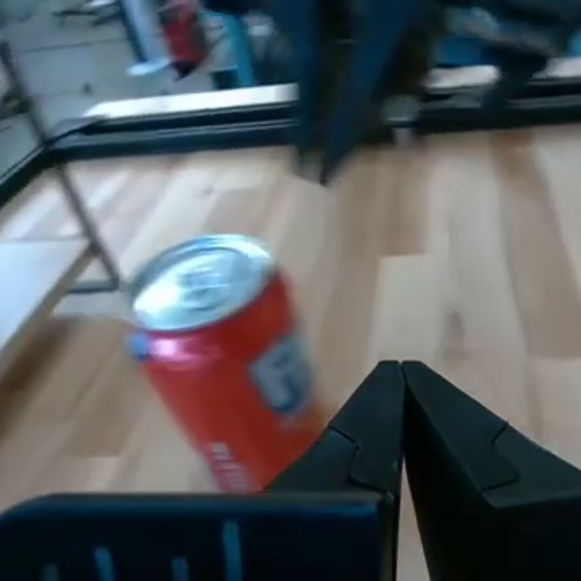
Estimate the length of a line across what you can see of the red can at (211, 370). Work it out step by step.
Physical size ≈ 5.6 cm
Edges: (161, 396), (296, 329)
Apparent size = √((296 - 161)² + (396 - 329)²) = 151 px
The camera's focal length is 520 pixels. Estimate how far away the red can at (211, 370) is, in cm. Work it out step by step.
Depth = focal length × physical size / apparent size = 520 × 5.6 / 151 = 19.3 cm
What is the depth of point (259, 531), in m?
0.035
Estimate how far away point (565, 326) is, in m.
0.314
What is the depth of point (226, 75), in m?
1.992
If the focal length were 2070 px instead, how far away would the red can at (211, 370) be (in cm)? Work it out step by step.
Depth = focal length × physical size / apparent size = 2070 × 5.6 / 151 = 76.8 cm
